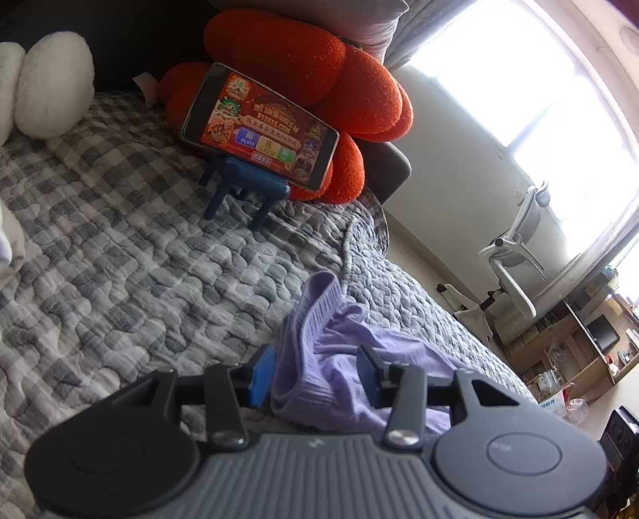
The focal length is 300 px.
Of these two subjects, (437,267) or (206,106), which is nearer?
(206,106)

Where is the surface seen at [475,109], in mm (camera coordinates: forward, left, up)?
(1621, -1134, 1215)

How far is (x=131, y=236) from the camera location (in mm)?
192

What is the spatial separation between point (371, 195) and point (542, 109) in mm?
2093

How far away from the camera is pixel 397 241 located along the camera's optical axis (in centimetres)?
207.3

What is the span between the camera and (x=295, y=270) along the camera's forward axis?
0.938 ft

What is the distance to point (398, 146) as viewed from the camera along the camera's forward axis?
187.8 cm

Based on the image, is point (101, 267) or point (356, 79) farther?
point (356, 79)

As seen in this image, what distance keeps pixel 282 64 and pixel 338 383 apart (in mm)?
318

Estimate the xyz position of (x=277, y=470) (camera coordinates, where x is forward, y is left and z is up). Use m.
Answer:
(0.049, 0.007, -0.036)

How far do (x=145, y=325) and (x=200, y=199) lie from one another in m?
0.144

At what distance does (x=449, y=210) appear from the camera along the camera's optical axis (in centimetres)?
200.1

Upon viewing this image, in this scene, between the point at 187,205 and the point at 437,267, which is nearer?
the point at 187,205

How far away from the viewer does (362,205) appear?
0.565m

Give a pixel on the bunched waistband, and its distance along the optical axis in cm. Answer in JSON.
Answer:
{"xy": [316, 319], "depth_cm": 20.5}

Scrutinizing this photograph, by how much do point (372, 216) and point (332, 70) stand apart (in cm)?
38.8

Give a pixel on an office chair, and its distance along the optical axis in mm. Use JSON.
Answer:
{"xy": [519, 248], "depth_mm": 1404}

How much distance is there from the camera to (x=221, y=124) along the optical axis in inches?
8.61

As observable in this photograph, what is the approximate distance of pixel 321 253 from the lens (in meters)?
0.315
